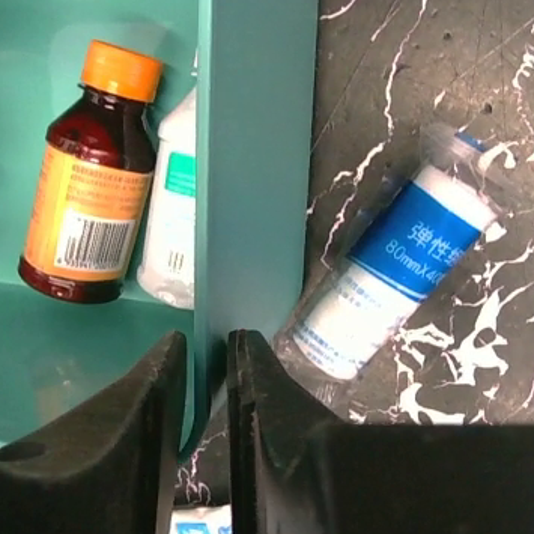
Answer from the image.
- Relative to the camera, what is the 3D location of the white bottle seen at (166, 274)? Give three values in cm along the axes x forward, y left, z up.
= 21.5, 2.6, 0.0
